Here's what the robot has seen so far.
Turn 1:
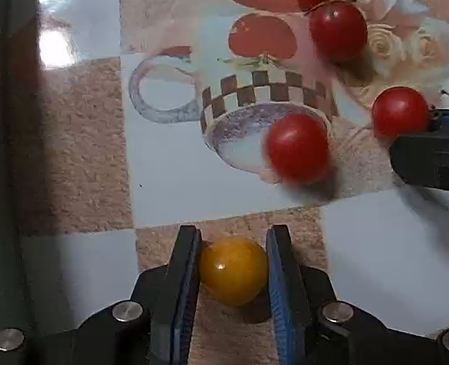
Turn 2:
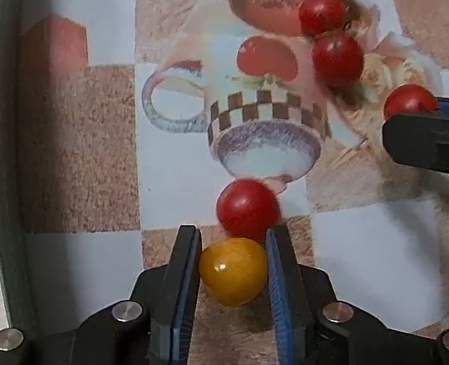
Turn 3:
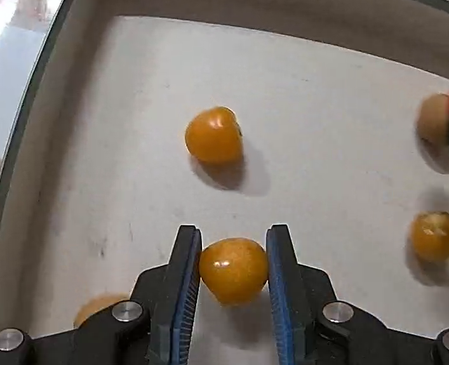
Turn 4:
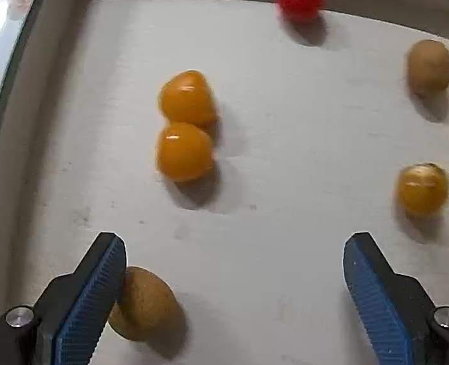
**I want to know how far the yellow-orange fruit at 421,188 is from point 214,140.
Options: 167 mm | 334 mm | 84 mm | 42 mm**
84 mm

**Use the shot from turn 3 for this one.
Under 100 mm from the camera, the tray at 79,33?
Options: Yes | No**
No

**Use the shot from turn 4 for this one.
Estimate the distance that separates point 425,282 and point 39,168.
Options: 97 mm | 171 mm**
171 mm

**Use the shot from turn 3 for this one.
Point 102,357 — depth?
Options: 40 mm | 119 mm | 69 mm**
69 mm

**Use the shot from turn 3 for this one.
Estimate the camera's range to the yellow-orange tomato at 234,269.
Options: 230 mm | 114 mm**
114 mm

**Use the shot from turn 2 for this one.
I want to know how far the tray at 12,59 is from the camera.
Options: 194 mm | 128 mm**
128 mm

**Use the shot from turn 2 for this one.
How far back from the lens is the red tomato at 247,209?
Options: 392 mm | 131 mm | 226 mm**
131 mm

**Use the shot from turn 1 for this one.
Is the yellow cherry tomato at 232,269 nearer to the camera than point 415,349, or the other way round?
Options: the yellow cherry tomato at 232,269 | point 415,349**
point 415,349

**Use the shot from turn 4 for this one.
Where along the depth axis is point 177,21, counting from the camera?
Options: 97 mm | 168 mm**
168 mm

